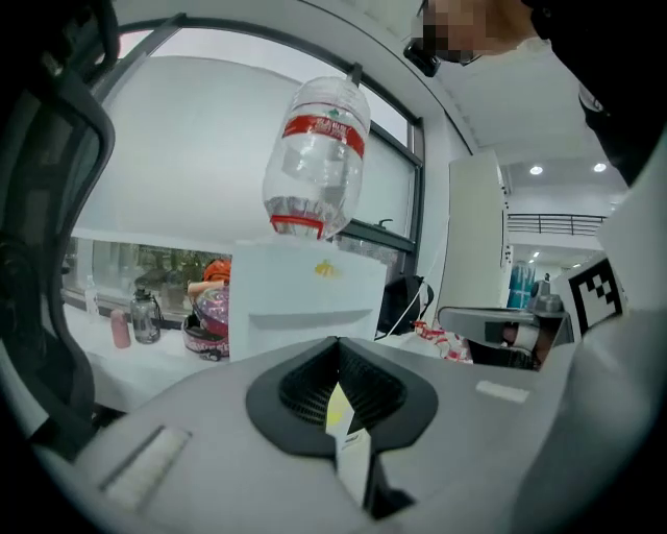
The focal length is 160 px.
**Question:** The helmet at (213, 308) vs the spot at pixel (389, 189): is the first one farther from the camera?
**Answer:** nope

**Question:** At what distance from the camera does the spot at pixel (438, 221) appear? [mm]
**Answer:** Depth: 1171 millimeters.

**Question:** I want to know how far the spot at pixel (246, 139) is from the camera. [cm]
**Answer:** Looks like 61.5 centimeters.

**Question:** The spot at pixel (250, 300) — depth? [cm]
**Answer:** Approximately 18.6 centimeters.

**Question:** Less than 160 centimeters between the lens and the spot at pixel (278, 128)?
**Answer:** yep

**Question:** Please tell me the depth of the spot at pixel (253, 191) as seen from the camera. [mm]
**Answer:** 687 millimeters from the camera.

